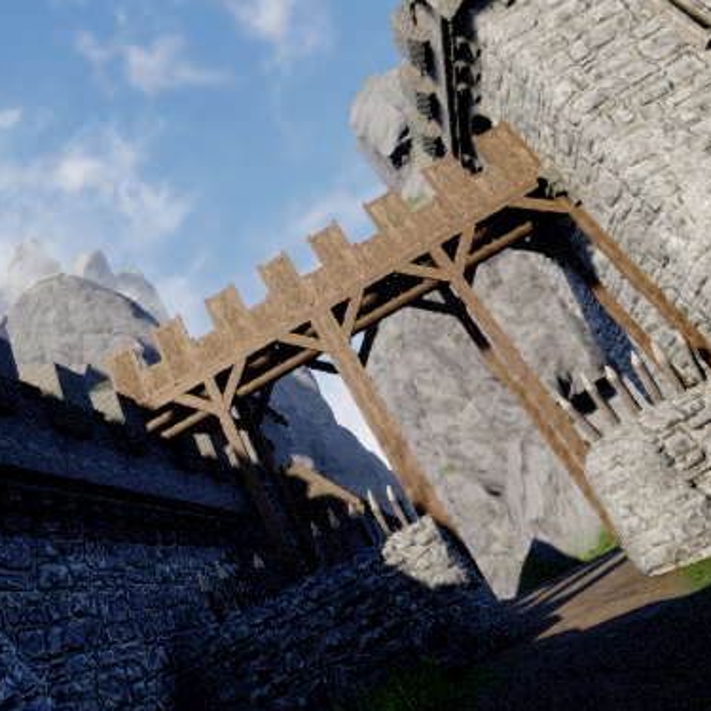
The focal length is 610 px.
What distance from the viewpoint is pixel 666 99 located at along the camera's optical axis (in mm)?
15173

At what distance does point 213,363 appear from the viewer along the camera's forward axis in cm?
1874

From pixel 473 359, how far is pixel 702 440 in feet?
120

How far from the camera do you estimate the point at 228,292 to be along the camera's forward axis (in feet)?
63.8

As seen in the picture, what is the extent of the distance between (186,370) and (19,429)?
6.35m

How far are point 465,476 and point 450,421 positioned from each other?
5.34m

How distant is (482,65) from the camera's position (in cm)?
1832

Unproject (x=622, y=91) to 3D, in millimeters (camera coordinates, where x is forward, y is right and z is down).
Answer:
(15447, 6383, -6491)

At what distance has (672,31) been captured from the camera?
15.7 m

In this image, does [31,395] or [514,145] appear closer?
[31,395]

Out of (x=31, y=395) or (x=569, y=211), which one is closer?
(x=31, y=395)

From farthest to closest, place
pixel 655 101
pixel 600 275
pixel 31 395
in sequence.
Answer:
pixel 600 275
pixel 655 101
pixel 31 395

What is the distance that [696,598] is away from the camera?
1074cm

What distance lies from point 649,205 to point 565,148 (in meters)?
3.01

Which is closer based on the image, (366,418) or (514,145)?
(366,418)

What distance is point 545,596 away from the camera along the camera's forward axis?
21.0 m

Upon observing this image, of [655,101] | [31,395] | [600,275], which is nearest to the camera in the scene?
[31,395]

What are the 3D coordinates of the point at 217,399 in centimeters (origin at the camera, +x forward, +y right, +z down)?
(1841, -435, 131)

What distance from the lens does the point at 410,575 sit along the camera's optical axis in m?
15.3

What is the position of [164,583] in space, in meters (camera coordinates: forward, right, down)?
(17.06, -5.49, 6.36)

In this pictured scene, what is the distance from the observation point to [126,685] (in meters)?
13.3

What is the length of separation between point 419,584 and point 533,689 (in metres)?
5.06

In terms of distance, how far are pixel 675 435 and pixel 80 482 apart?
1407 cm
